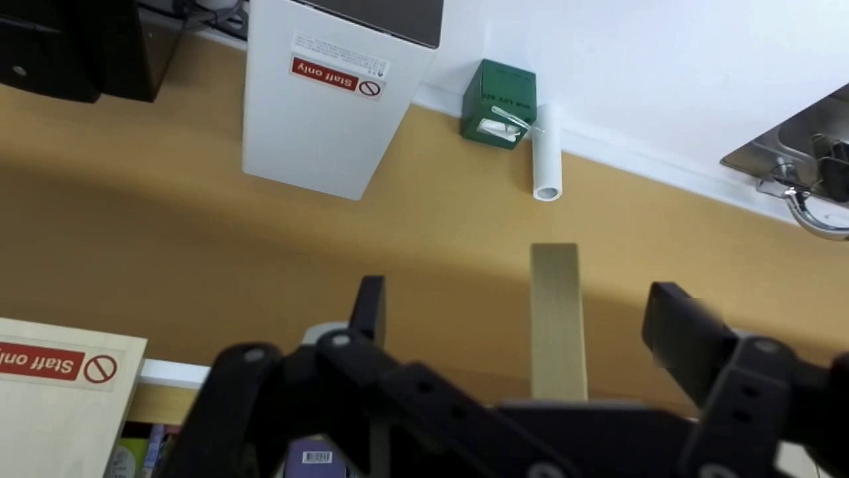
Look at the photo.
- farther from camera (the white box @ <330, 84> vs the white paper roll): white paper roll
